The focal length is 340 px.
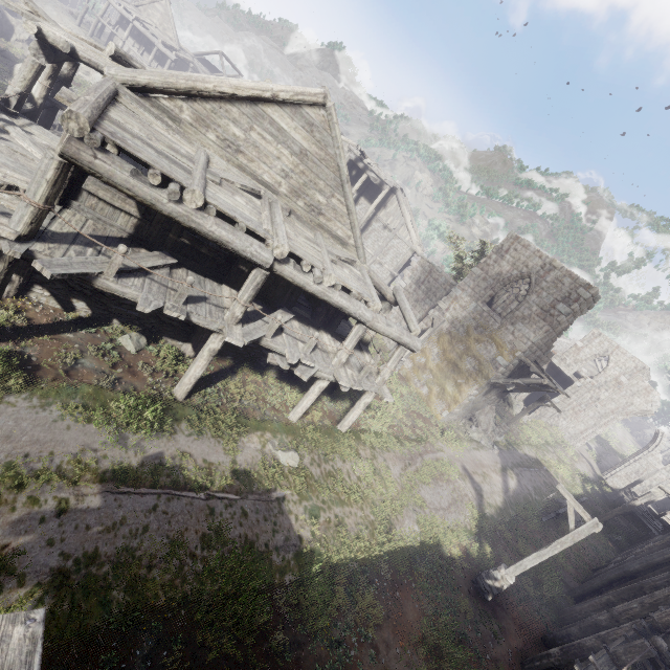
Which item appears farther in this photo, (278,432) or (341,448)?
(341,448)

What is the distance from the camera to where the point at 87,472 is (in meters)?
6.82

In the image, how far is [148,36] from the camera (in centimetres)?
3697

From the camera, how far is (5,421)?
21.3ft

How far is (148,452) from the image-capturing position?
26.0 ft

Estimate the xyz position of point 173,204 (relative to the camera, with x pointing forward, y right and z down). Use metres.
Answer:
(7.27, -3.51, -2.83)

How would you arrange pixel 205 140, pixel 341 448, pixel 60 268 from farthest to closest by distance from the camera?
1. pixel 341 448
2. pixel 205 140
3. pixel 60 268

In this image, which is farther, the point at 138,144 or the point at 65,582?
the point at 138,144

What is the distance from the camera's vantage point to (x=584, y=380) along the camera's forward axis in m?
32.5

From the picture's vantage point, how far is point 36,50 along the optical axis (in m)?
9.91

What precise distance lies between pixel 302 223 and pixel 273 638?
419 inches

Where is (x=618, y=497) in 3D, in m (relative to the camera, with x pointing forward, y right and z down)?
(28.98, 24.50, 14.08)

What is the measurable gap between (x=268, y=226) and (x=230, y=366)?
6.12 metres

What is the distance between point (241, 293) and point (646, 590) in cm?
1782

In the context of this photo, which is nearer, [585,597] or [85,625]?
[85,625]

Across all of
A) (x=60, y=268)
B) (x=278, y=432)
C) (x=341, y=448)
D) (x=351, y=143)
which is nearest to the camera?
(x=60, y=268)

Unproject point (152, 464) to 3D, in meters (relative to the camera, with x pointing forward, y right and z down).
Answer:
(7.82, -4.26, 3.02)

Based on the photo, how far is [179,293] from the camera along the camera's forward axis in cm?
825

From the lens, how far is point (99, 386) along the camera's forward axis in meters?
8.52

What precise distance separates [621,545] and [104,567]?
3185cm

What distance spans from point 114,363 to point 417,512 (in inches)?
463

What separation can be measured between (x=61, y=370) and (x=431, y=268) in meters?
23.1

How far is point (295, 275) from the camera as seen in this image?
30.7 ft
